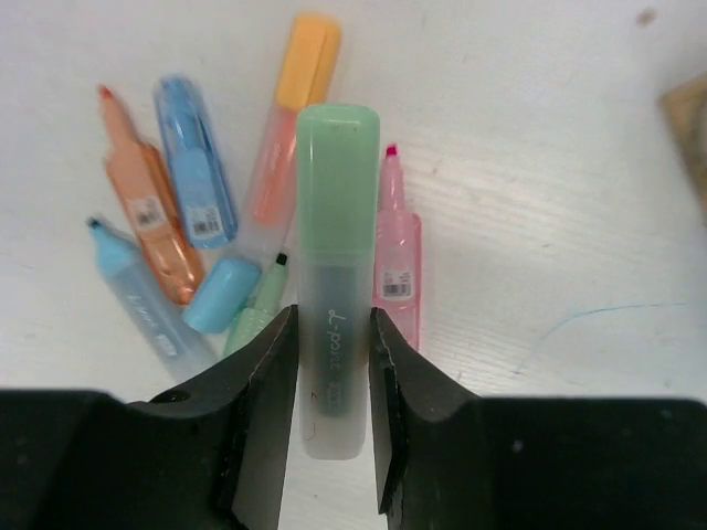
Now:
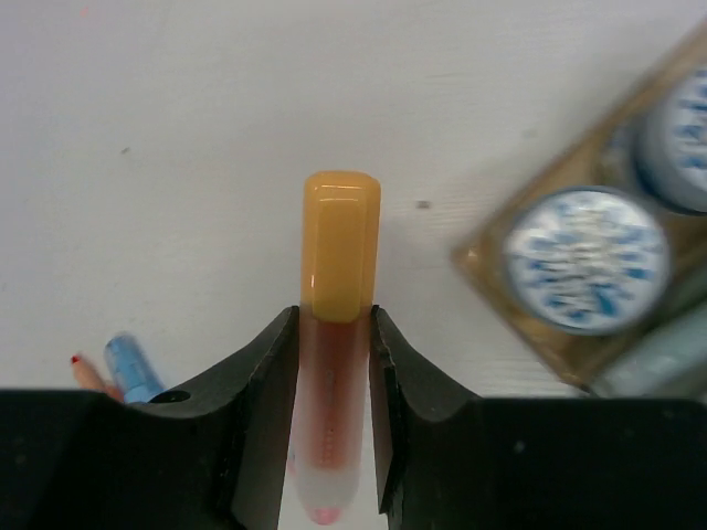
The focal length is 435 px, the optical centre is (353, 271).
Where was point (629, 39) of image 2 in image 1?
out of view
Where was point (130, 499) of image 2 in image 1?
on the gripper
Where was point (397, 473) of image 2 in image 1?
on the gripper
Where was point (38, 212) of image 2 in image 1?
out of view
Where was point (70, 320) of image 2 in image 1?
[106, 36]
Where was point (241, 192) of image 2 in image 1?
out of view
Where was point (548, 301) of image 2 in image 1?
out of view
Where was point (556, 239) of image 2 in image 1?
out of view
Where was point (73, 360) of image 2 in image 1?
[101, 91]
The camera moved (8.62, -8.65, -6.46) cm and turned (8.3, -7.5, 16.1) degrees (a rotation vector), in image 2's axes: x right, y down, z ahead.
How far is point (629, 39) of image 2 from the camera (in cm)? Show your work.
Match in image 1: out of view, so can't triangulate
Depth by eye ≈ 24.3 cm
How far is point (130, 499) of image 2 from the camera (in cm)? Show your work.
Match in image 1: it moves with the camera, so can't triangulate
Depth by eye ≈ 4.2 cm
